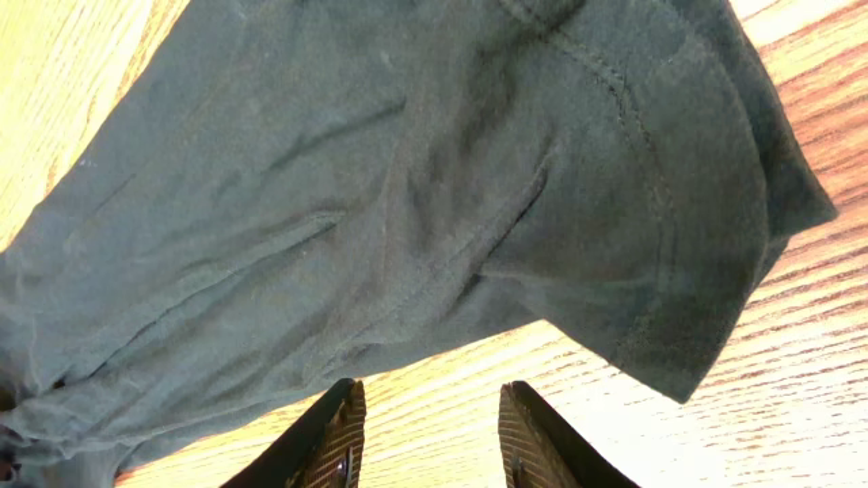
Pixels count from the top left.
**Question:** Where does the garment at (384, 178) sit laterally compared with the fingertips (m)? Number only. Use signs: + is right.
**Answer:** -0.017

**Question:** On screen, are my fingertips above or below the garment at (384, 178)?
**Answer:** below

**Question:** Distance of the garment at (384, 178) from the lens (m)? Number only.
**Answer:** 0.164

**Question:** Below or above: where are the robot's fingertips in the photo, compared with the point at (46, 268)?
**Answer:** below

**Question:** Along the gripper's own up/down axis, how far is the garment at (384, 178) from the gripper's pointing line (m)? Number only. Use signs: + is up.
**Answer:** +0.025

